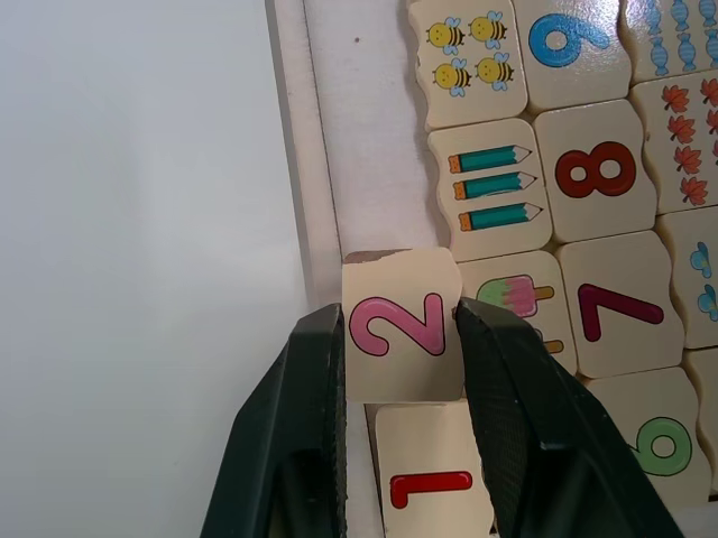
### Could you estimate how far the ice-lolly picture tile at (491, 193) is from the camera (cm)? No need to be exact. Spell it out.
twelve centimetres

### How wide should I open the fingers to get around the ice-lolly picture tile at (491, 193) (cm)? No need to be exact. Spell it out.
three centimetres

